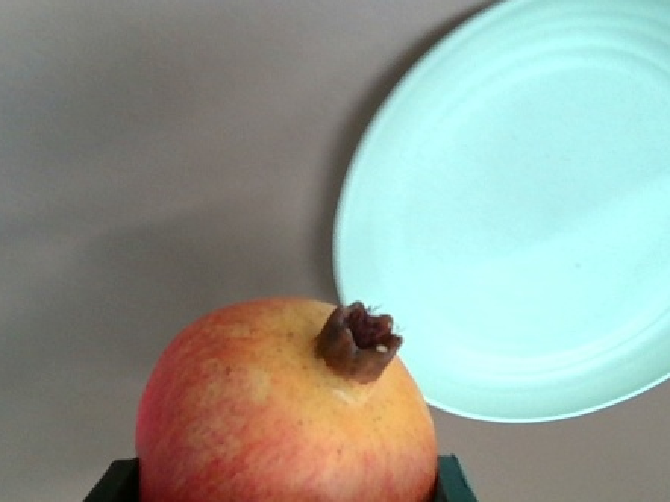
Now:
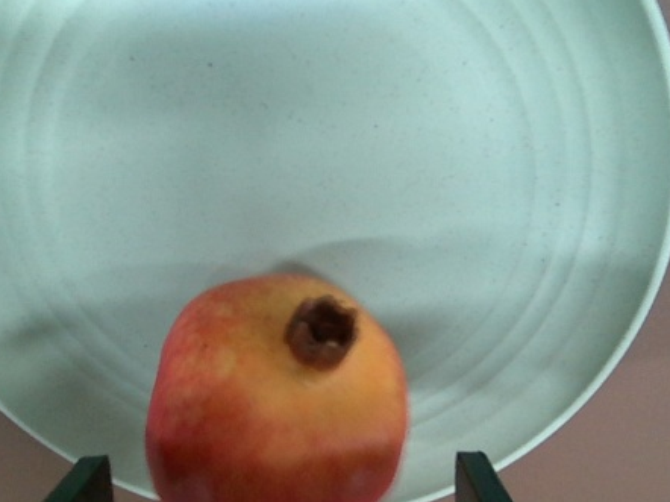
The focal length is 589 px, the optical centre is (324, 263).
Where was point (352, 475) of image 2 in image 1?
moved
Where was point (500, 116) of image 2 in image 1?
out of view
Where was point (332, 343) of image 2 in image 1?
moved
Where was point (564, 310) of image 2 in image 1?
out of view
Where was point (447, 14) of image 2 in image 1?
[663, 78]
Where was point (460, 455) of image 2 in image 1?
on the gripper
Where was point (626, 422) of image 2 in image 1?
out of view
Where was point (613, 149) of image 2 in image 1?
out of view
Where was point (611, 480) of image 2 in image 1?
out of view
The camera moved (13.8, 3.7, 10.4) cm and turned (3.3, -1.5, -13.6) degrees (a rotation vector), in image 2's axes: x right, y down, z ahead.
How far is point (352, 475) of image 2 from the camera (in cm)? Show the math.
Match in image 1: it moved, so can't triangulate
Estimated depth ≈ 15.9 cm
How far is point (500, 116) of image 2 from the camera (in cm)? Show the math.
Match in image 1: out of view, so can't triangulate
Estimated depth ≈ 16.3 cm
